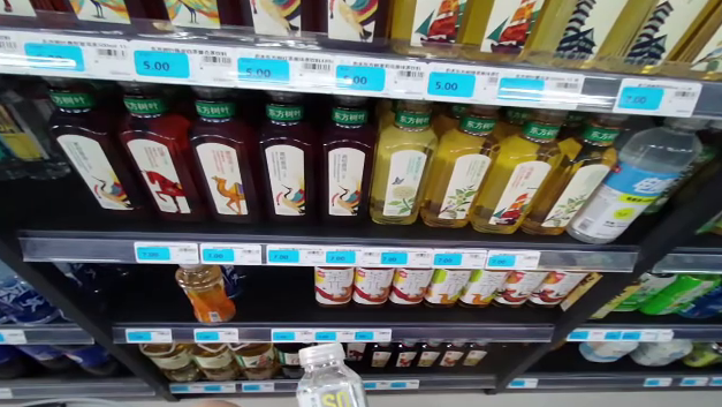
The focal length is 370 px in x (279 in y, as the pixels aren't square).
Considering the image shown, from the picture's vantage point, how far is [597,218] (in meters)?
0.513

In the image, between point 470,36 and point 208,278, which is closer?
point 470,36

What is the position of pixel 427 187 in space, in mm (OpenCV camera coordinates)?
(94, -29, 518)

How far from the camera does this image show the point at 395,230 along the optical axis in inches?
22.70

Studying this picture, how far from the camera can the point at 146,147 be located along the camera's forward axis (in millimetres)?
442

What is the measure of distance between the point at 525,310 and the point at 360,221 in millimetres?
458

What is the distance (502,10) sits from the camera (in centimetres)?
31.6

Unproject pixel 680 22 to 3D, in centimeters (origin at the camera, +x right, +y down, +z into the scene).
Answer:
(25.8, -19.2, 31.5)

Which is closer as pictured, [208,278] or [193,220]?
[193,220]

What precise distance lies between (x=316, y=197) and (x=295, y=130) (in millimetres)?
115

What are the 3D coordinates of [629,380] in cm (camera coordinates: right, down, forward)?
(77.7, 67.5, 95.3)

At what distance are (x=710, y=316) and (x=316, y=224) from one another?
36.18 inches

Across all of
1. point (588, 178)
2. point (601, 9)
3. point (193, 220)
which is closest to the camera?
point (601, 9)

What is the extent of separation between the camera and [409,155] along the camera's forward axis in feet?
1.527

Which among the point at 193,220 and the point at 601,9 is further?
the point at 193,220

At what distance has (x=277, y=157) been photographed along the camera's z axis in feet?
1.492

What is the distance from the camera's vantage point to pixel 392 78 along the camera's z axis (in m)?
0.332

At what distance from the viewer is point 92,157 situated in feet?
1.488

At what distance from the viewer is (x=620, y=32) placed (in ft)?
1.062

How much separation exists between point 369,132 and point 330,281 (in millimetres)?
357

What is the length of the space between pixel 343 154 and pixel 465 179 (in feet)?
0.543

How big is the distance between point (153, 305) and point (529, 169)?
49.93 inches

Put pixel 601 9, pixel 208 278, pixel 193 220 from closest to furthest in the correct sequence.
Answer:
1. pixel 601 9
2. pixel 193 220
3. pixel 208 278
